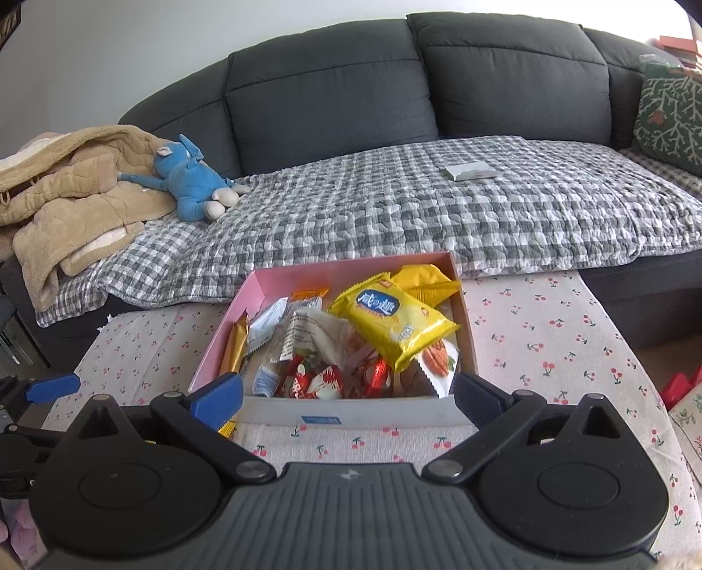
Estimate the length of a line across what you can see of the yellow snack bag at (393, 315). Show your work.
True span ≈ 4.8 cm
Edges: (370, 343), (411, 296)
Span in pixels = √((411 - 370)² + (343 - 296)²) = 62 px
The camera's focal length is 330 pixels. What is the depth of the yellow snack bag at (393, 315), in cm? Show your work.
Distance = focal length · true span / span in pixels = 330 · 4.8 / 62 = 25.5 cm
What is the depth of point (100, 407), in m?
0.068
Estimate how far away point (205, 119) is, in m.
0.825
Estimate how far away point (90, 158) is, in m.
0.668
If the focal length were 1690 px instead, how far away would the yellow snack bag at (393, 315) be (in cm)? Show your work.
Distance = focal length · true span / span in pixels = 1690 · 4.8 / 62 = 130.8 cm
